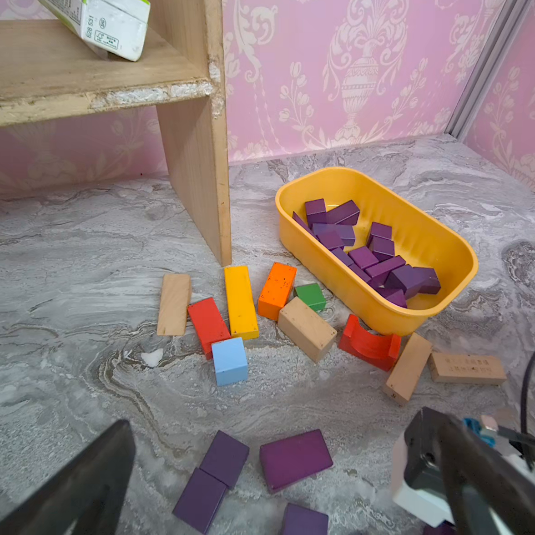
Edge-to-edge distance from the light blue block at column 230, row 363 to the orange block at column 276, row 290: 49 mm
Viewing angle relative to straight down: 42 degrees
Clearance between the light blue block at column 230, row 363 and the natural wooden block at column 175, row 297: 52 mm
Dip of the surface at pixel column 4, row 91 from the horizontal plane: 2 degrees
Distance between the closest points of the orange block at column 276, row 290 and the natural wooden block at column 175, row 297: 77 mm
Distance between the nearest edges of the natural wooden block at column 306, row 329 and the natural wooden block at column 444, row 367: 104 mm
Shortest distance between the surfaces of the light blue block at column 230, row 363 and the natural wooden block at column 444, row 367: 193 mm
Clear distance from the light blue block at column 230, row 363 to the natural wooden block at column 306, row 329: 49 mm
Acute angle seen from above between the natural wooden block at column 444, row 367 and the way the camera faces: 89 degrees
